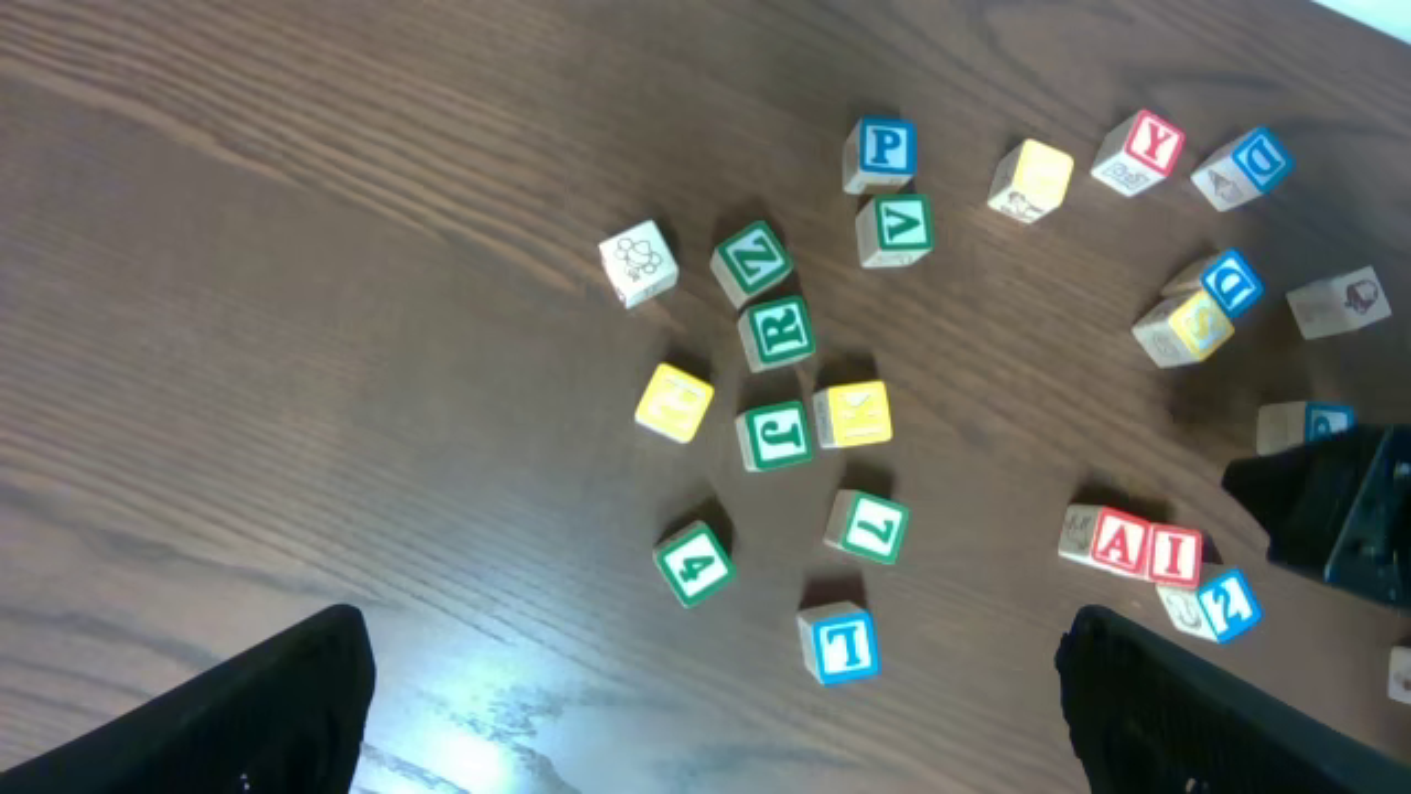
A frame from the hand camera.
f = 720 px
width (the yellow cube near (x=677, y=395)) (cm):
3.1
